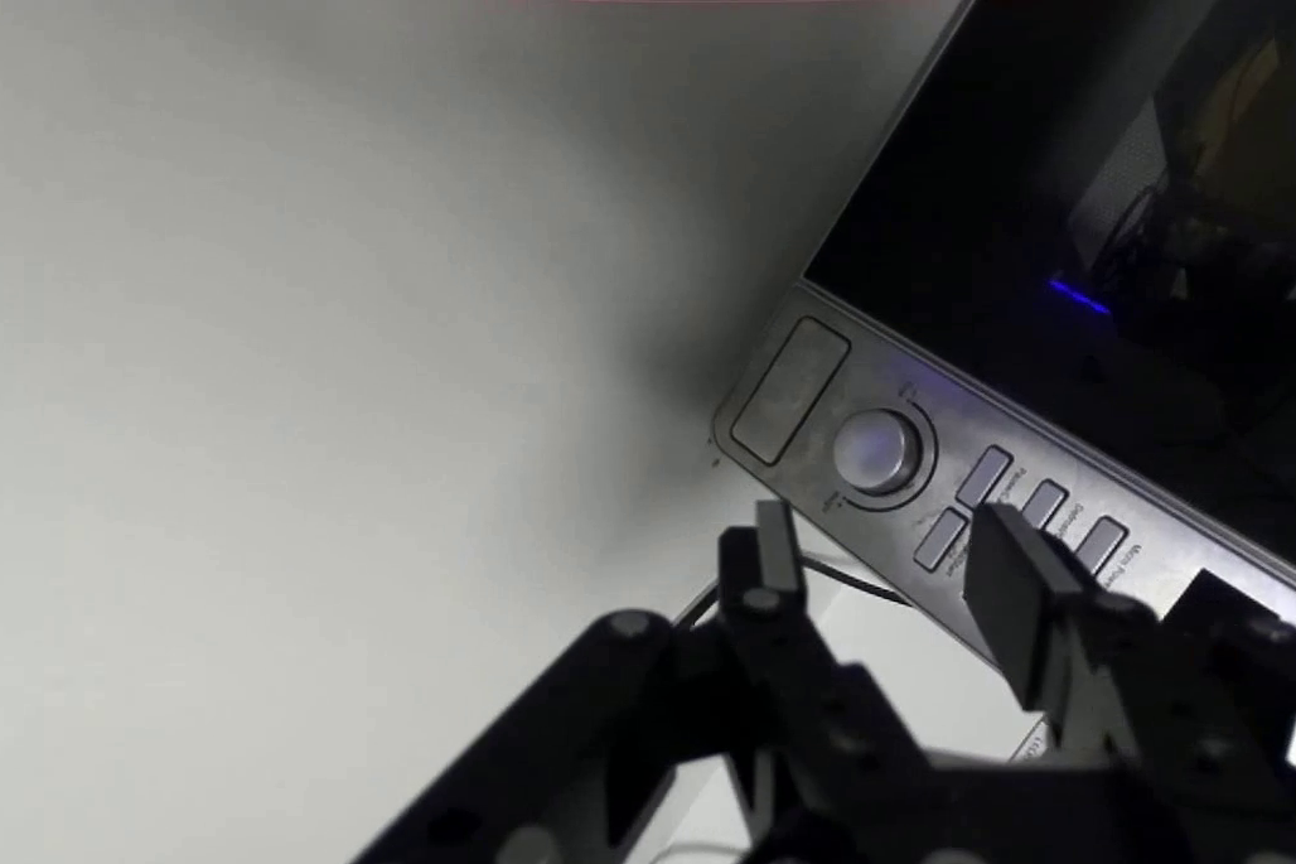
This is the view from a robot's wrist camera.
(1) The round knob at <873, 449> — how wide is it in reality? A rough figure will do.
Solution: around 32mm
(2) Depth to the dark display at <1186, 218>, please. A rough figure will do.
Solution: around 287mm
(3) If I drew a straight line from the dark display at <1186, 218> to the round knob at <873, 449>, how long would it be? A rough figure will do.
Solution: around 129mm
(4) Can you tell how far the round knob at <873, 449> is from the camera? A rough figure will do.
Solution: around 319mm
